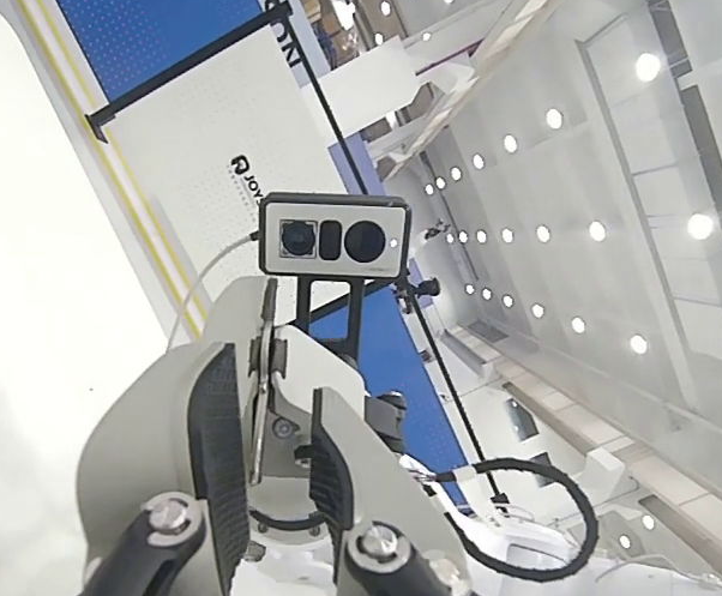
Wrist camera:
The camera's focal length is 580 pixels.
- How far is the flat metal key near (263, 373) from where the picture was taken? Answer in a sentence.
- From the lens, the flat metal key near (263, 373) is about 0.15 metres away.
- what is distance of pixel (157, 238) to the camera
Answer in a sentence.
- The distance from the camera to pixel (157, 238) comes out to 3.10 metres.
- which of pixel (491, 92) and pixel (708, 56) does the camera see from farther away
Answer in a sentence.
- Given pixel (491, 92) and pixel (708, 56), the farther one from the lens is pixel (491, 92).
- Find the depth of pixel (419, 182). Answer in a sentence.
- Pixel (419, 182) has a depth from the camera of 8.04 metres.
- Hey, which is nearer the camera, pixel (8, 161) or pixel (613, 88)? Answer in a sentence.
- Between pixel (8, 161) and pixel (613, 88), the one that comes first in depth is pixel (8, 161).
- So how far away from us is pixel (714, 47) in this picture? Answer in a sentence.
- The camera sees pixel (714, 47) at a depth of 4.56 metres.
